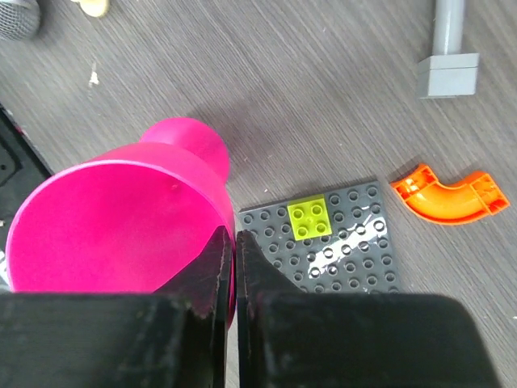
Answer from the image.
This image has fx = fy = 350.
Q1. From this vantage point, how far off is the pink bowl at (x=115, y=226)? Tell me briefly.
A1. Relative to the camera, the pink bowl at (x=115, y=226) sits at a depth of 162 mm.

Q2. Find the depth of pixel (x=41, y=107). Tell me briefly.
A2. The z-distance from the camera to pixel (x=41, y=107) is 342 mm.

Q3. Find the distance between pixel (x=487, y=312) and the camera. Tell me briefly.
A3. The camera is separated from pixel (x=487, y=312) by 325 mm.

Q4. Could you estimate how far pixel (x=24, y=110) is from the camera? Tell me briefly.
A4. Relative to the camera, pixel (x=24, y=110) sits at a depth of 346 mm.

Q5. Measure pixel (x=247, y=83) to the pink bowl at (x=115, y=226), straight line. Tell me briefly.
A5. The Euclidean distance from pixel (x=247, y=83) to the pink bowl at (x=115, y=226) measures 197 mm.

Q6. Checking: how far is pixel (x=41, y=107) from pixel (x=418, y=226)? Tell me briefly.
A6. Pixel (x=418, y=226) lies at a distance from pixel (x=41, y=107) of about 383 mm.

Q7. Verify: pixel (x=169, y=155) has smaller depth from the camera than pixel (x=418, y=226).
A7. yep

